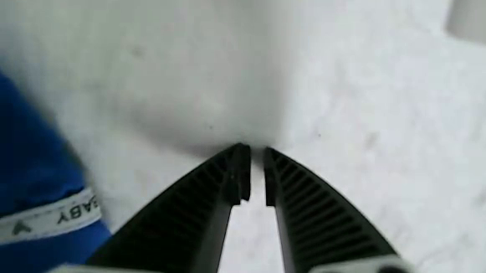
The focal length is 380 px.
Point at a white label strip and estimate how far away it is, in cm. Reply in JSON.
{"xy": [75, 212], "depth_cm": 14.8}
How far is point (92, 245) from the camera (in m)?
0.152
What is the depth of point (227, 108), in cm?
15.3
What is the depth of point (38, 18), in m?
0.135
